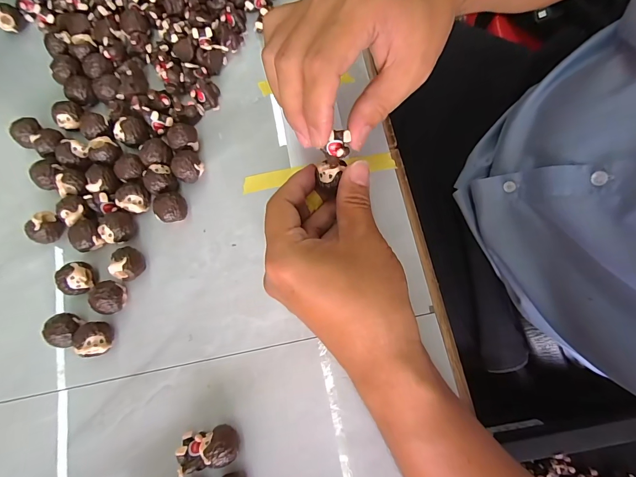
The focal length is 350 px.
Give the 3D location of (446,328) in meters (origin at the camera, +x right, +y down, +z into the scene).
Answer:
(0.099, 0.069, 0.271)

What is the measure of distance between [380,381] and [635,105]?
276 mm

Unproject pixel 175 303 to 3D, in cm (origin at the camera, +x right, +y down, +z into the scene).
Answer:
(-11.3, 5.2, 27.9)

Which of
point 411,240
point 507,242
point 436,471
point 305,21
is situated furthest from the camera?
point 507,242

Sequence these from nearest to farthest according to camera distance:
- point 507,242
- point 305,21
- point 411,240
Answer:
point 305,21, point 411,240, point 507,242

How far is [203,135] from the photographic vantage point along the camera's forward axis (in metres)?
0.313

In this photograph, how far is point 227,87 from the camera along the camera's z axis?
1.056 feet

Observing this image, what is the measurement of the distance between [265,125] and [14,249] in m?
0.237

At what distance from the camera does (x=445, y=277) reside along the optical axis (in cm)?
43.4

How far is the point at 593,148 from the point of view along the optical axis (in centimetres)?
28.2

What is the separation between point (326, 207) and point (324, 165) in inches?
1.36

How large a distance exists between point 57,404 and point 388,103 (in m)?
0.325

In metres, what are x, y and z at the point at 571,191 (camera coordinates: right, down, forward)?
(0.205, -0.038, 0.285)

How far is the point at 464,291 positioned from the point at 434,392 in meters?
0.269

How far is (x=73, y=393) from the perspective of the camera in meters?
0.267

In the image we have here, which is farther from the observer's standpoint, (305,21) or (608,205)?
(608,205)

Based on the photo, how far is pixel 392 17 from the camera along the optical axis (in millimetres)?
194

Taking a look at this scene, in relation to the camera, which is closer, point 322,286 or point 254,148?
point 322,286

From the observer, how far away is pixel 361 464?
24.2cm

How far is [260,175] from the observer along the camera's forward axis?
300 millimetres

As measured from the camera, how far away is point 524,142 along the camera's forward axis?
13.85 inches

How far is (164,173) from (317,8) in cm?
17.1
